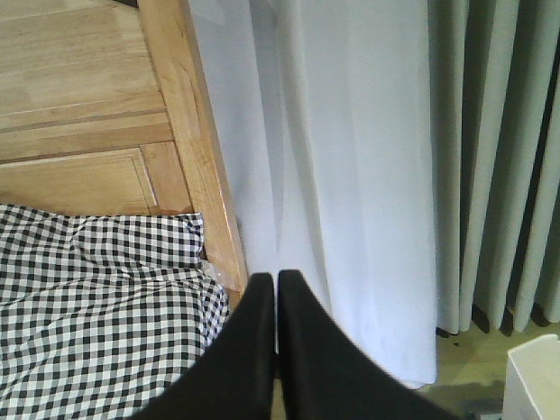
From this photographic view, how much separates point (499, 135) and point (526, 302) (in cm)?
47.6

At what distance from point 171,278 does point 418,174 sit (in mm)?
503

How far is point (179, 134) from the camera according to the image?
2.468 ft

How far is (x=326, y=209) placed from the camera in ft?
2.870

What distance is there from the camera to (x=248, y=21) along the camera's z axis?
2.623 feet

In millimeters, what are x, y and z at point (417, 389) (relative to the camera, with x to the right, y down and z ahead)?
(344, 448, 1158)

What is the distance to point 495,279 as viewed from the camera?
1169 mm

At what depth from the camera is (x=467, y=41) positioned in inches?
35.12

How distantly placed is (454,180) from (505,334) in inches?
21.16

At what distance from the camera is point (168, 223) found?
0.831 meters

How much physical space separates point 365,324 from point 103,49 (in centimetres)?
75.9

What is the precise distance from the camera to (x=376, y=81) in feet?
2.654

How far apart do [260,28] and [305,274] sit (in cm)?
50.8

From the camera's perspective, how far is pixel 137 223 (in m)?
0.827

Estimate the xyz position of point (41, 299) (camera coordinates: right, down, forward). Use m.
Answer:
(-0.371, 0.140, 0.705)

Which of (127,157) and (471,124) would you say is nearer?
(127,157)

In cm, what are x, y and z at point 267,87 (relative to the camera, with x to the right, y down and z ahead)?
(-2.4, -23.6, 85.6)

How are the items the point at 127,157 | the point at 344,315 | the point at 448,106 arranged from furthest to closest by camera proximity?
1. the point at 344,315
2. the point at 448,106
3. the point at 127,157

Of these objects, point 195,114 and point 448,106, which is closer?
point 195,114

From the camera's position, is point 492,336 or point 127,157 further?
point 492,336

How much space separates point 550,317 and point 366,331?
1.843 ft

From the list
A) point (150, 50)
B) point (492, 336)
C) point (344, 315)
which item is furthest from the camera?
point (492, 336)

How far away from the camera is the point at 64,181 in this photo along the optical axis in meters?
0.818
